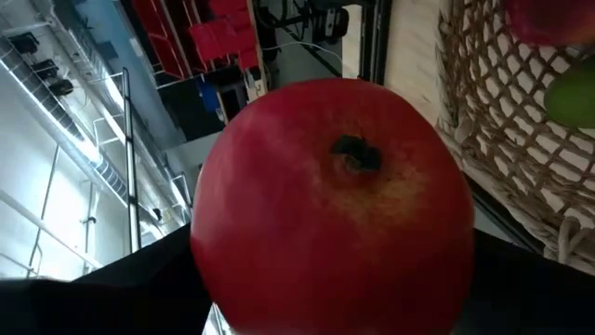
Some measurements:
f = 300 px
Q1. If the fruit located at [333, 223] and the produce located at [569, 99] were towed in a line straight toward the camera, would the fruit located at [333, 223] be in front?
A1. yes

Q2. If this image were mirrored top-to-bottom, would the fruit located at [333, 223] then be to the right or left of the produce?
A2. left

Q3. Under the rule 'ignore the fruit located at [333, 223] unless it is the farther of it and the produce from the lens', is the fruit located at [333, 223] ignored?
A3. yes

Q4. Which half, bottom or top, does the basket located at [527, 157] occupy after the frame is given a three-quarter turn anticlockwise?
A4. bottom

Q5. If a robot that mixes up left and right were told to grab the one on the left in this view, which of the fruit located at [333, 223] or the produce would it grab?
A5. the produce

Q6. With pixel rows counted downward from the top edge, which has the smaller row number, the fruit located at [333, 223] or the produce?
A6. the produce

